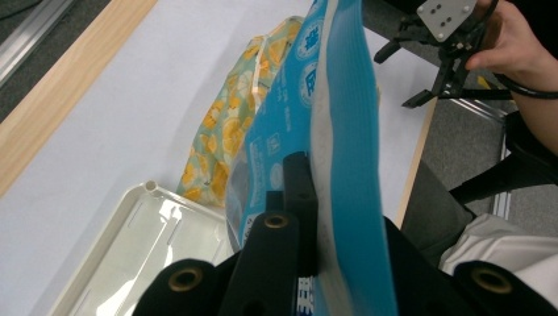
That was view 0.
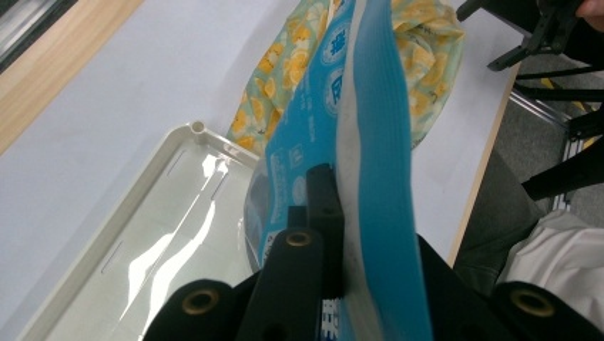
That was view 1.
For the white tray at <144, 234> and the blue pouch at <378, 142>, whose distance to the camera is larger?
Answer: The white tray
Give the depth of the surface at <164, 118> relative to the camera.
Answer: 36 cm
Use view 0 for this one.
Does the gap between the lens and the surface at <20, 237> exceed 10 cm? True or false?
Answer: True
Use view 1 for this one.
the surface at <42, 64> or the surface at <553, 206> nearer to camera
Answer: The surface at <42, 64>
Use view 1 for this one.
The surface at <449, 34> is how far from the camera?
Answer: 39 cm
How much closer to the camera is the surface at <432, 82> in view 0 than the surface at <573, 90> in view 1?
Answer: 77 cm
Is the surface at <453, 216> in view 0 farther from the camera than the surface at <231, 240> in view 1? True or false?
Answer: True
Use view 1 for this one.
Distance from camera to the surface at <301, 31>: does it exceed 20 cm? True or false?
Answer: True
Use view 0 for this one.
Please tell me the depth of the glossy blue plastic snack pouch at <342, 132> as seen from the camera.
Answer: 7 cm
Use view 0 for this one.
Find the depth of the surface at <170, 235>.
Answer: 38 cm
